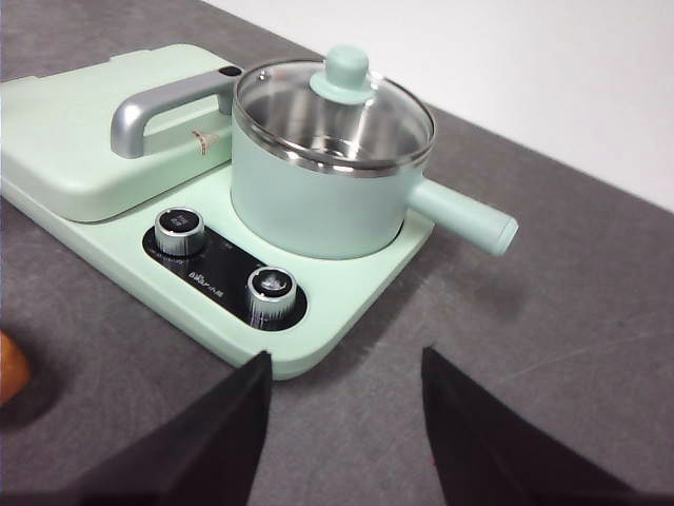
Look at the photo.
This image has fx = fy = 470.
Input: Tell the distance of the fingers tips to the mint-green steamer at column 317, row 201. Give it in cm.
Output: 22.1
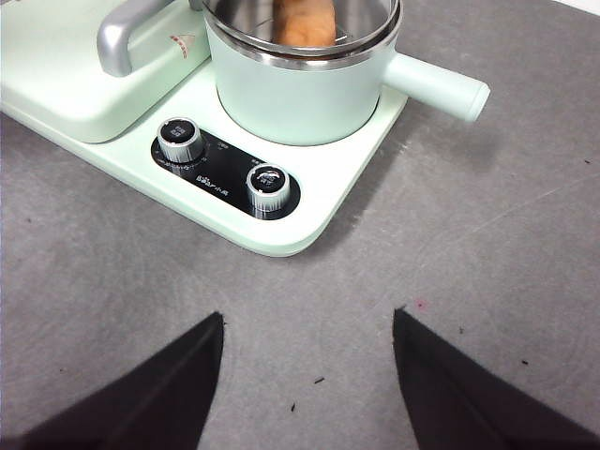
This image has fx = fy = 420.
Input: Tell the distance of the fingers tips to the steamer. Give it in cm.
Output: 23.2
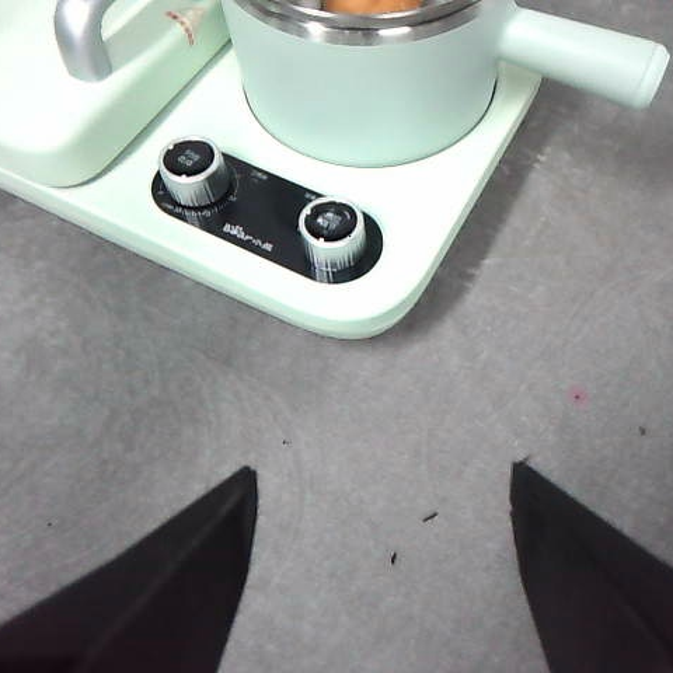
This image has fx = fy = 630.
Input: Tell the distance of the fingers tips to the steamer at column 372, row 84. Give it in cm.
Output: 23.7
